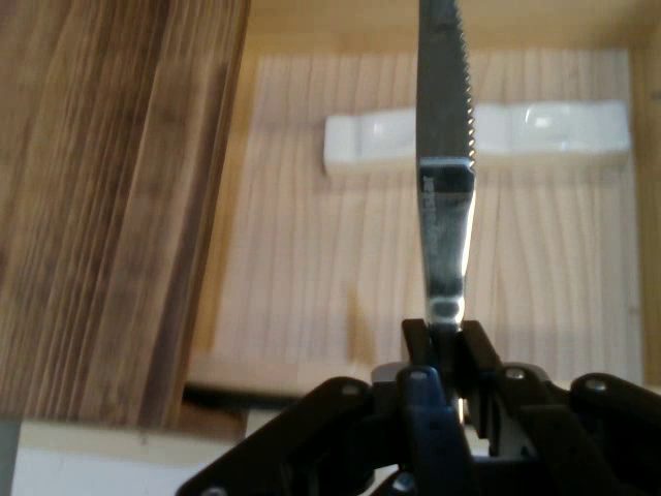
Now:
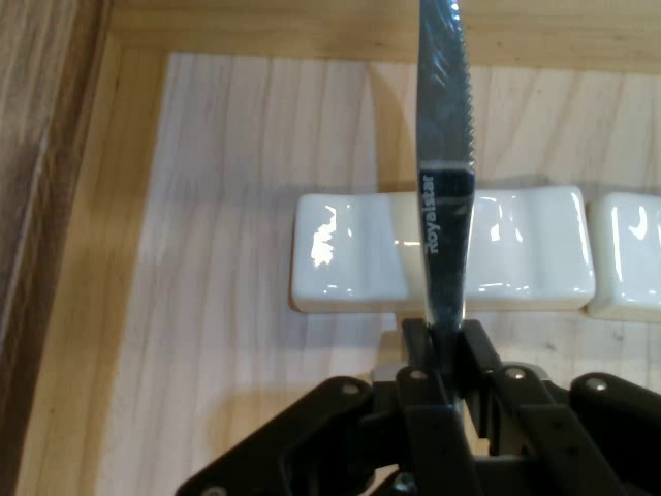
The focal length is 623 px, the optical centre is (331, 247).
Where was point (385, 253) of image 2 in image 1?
[368, 140]
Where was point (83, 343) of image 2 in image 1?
[218, 196]
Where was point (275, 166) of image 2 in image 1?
[314, 110]
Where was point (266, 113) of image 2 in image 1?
[309, 84]
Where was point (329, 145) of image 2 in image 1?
[342, 98]
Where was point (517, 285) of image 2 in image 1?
hidden
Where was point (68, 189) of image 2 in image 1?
[235, 85]
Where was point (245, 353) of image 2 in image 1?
[300, 197]
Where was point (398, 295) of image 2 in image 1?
[374, 158]
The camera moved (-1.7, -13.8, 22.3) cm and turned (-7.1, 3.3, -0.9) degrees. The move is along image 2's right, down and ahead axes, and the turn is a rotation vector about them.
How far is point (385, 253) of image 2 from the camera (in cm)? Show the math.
In image 1: (368, 140)
Lens distortion: small
Without the rotation = (368, 140) rotated by (7.1, -3.3, 0.9) degrees = (335, 59)
Parallax in y = 59 - 253 = -194 px
Pixels from centre = 59 - 247 = -188 px
Depth = (focal length × move down - pixels from centre × move ahead) / parallax = (623 × (-13.8) - (-188) × 22.3) / (-194) = (-8597.4 - (-4192.4)) / (-194) = -4405 / (-194) = 22.7 cm
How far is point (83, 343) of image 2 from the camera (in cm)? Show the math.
In image 1: (218, 196)
Lens distortion: small
Without the rotation = (218, 196) rotated by (7.1, -3.3, 0.9) degrees = (179, 114)
Parallax in y = 114 - 343 = -229 px
Pixels from centre = 114 - 247 = -133 px
Depth = (focal length × move down - pixels from centre × move ahead) / parallax = (623 × (-13.8) - (-133) × 22.3) / (-229) = (-8597.4 - (-2965.9)) / (-229) = -5631.5 / (-229) = 24.6 cm
